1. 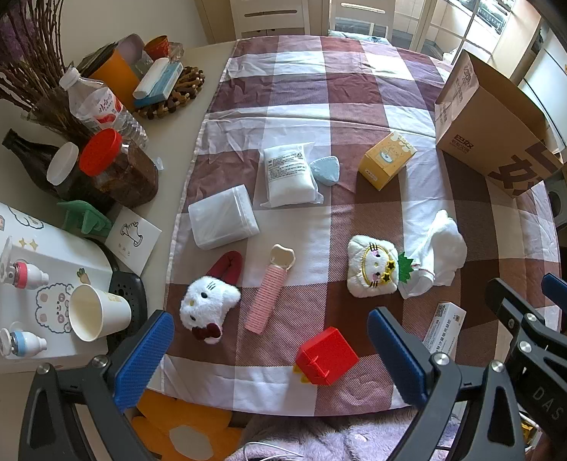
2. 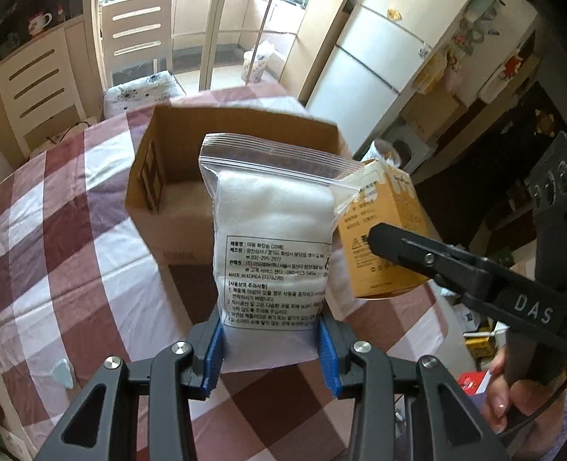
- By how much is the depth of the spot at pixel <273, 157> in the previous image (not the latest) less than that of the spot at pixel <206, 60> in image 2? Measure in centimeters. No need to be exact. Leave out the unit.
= 91
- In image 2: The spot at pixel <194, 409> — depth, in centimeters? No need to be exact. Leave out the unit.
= 23
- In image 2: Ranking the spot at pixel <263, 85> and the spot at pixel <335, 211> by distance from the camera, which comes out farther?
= spot at pixel <263, 85>
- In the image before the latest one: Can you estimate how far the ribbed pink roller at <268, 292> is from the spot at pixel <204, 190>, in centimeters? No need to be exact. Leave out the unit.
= 17
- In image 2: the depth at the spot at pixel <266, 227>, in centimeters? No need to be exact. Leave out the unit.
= 9
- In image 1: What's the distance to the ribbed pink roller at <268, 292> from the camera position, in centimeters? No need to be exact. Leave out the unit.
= 28
